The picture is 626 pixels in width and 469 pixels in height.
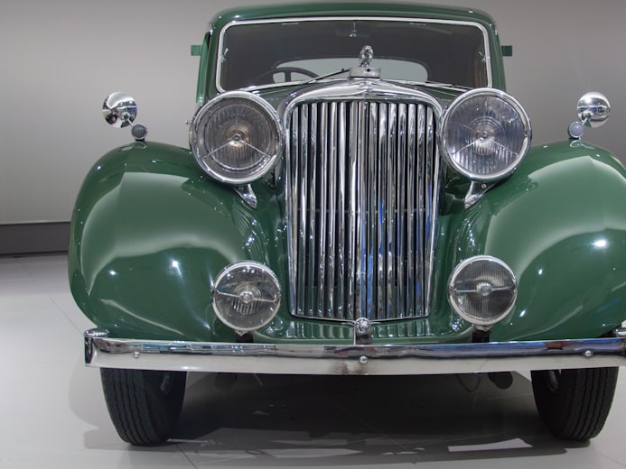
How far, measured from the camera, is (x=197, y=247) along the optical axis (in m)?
2.58

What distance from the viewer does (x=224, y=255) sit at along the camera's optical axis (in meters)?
2.57

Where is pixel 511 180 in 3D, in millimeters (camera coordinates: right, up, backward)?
(678, 184, -2833)

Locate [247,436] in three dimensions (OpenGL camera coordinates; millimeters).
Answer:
(-229, -718, -3002)

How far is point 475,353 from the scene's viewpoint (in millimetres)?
2401

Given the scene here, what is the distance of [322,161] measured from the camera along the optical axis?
2.78 metres

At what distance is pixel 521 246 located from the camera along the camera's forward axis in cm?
257

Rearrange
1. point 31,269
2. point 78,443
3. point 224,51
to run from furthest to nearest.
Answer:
point 31,269 > point 224,51 > point 78,443

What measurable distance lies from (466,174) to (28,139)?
5806 millimetres

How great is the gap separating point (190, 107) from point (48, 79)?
1.30 m

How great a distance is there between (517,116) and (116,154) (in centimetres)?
139

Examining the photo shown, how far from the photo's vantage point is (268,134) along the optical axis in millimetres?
2751

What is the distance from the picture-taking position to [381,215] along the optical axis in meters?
2.77

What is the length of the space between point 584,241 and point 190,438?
152cm

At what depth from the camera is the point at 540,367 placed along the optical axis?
2.44m

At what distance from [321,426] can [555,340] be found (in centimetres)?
102

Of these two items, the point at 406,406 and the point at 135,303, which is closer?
the point at 135,303

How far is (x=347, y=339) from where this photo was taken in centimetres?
248

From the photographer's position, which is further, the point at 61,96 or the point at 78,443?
the point at 61,96

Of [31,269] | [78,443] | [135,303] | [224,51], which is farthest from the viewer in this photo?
[31,269]

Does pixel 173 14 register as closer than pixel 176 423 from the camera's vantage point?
No

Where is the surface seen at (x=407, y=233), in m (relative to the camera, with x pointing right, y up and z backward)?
(0.31, 0.00, -2.78)

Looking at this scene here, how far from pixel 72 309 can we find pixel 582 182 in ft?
11.8
